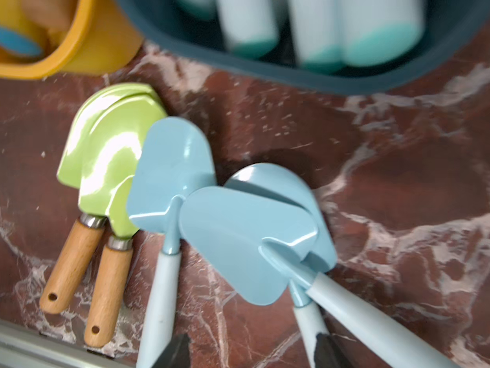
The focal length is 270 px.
Which of these two is farther away from the gripper's fingertips: the light wooden handle seen at 84,237 or the light blue shovel seen at 176,166?
Answer: the light wooden handle
hey, in this photo is the white handle seen at 160,306 on the left or right side of the light wooden handle seen at 84,237?
Answer: right
To be placed on the white handle seen at 160,306, does the light blue shovel seen at 176,166 have to go down or up in the frame?
Answer: down
